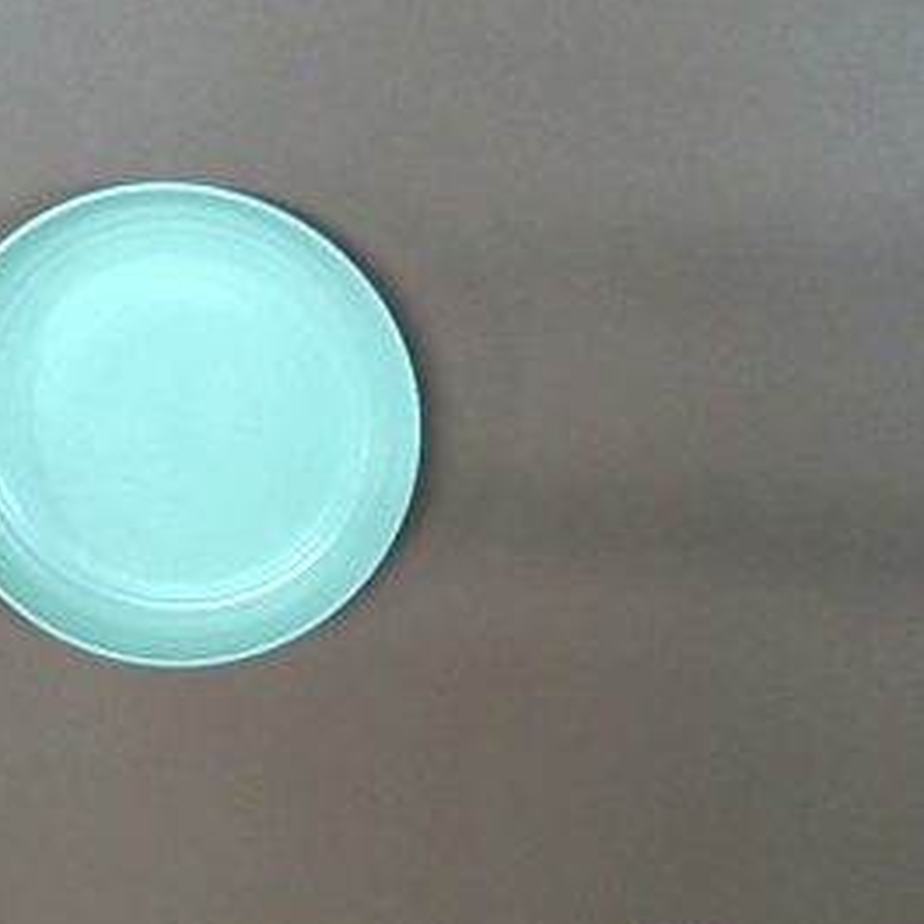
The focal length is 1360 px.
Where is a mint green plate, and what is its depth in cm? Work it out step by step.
Pixel: (166, 393)
Edges: (171, 183), (171, 663)
Size in pixels = 663 - 183 = 480 px
True size ≈ 19.7 cm
Depth = focal length * true size / size in pixels = 1360 * 19.7 / 480 = 55.8 cm
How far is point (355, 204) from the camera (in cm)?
54.3
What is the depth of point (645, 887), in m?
0.63
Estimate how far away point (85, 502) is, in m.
0.57
